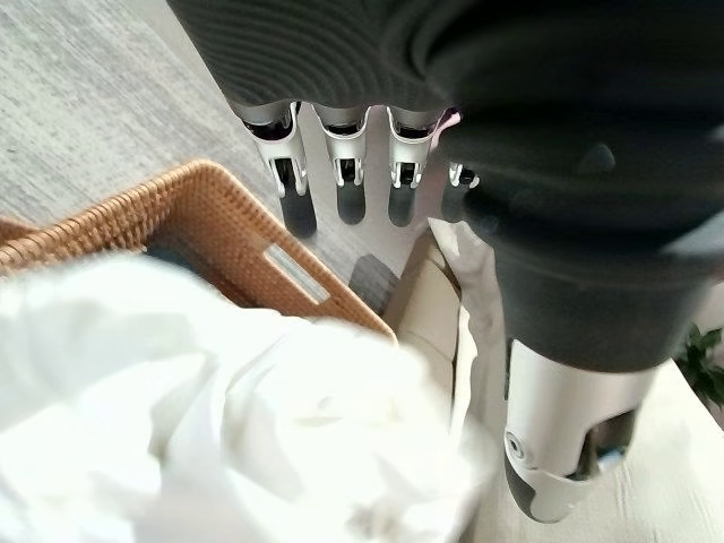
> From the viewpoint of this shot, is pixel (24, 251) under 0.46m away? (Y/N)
Y
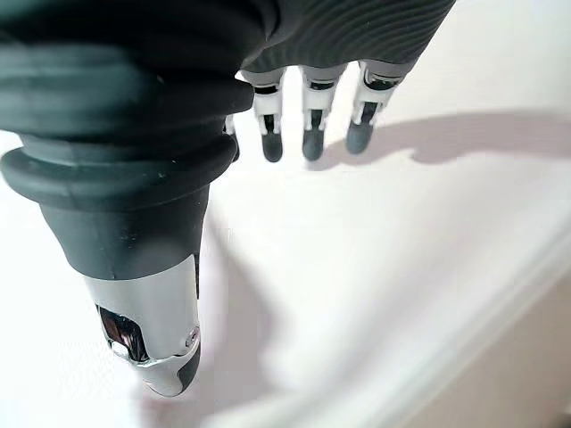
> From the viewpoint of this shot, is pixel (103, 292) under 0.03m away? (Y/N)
N
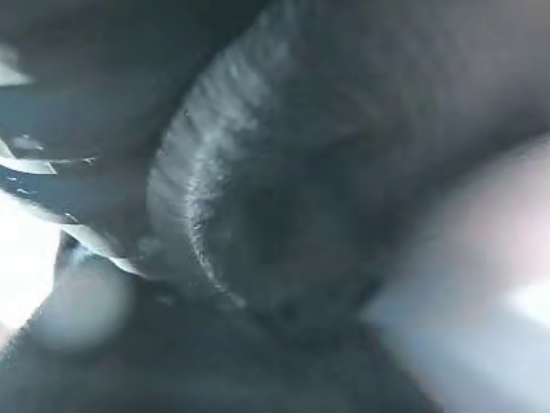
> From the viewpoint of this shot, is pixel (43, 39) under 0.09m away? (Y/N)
Y
